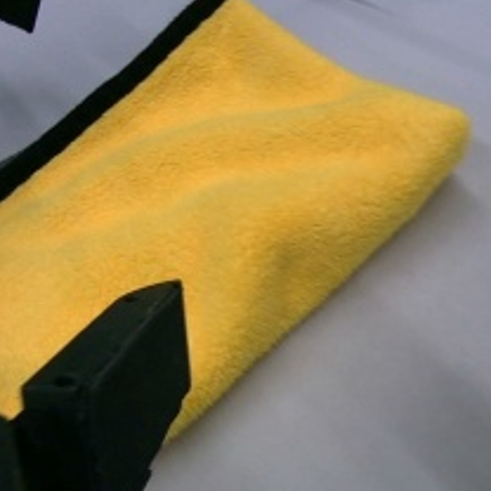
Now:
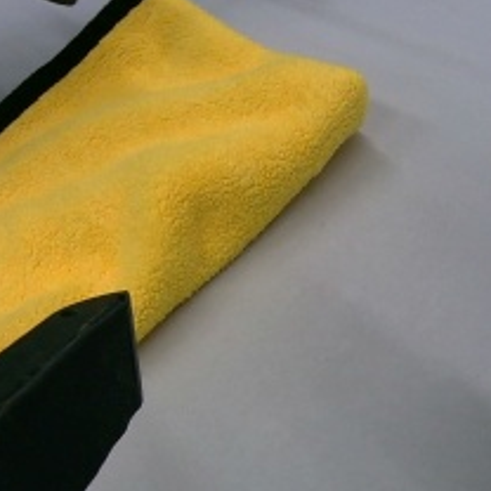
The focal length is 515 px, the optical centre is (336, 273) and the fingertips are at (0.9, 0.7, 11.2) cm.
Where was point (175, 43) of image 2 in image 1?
[249, 60]
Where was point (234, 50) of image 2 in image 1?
[316, 73]
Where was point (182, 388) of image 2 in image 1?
[250, 437]
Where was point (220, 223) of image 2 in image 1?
[306, 272]
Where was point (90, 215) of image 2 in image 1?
[165, 257]
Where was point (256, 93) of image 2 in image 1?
[346, 128]
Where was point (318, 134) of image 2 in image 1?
[417, 179]
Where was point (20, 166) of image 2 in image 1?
[84, 191]
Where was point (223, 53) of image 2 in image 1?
[302, 75]
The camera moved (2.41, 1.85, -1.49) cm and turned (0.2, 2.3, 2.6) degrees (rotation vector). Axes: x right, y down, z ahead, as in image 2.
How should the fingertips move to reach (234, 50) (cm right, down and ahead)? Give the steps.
Match in image 1: (316, 73)
Lens distortion: small
Without the rotation = (316, 73) rotated by (-0.2, -2.3, -2.6) degrees = (286, 76)
Parallax in x = 286 - 234 = 52 px
Pixels from centre = 286 - 336 = -50 px
Depth = (focal length * move right - pixels from centre * move ahead) / parallax = (515 * 2.41 - (-50) * (-1.49)) / 52 = (1241.15 - 74.5) / 52 = 1166.65 / 52 = 22.4 cm
Right of the camera = (x - centre x) * depth / focal length = (234 - 336) * 22.4 / 515 = -4.4 cm
Down from the camera = (y - centre y) * depth / focal length = (50 - 273) * 22.4 / 515 = -9.7 cm
From the fingertips = (right, down, depth) - fingertips = (-4.4, -9.7, 22.4) - (0.9, 0.7, 11.2) = (-5.3, -10.4, 11.2) cm
If I closed now, would that point be between the fingertips? no
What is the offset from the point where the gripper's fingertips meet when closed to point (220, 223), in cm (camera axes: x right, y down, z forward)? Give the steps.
Match in image 1: (306, 272)
Lens distortion: small
Without the rotation = (306, 272) rotated by (-0.2, -2.3, -2.6) degrees = (285, 276)
Parallax in x = 285 - 220 = 65 px
Pixels from centre = 285 - 336 = -51 px
Depth = (focal length * move right - pixels from centre * move ahead) / parallax = (515 * 2.41 - (-51) * (-1.49)) / 65 = (1241.15 - 75.99) / 65 = 1165.16 / 65 = 17.9 cm
Right of the camera = (x - centre x) * depth / focal length = (220 - 336) * 17.9 / 515 = -4.0 cm
Down from the camera = (y - centre y) * depth / focal length = (223 - 273) * 17.9 / 515 = -1.7 cm
From the fingertips = (right, down, depth) - fingertips = (-4.0, -1.7, 17.9) - (0.9, 0.7, 11.2) = (-4.9, -2.4, 6.7) cm
If I closed now, would that point be between the fingertips? no
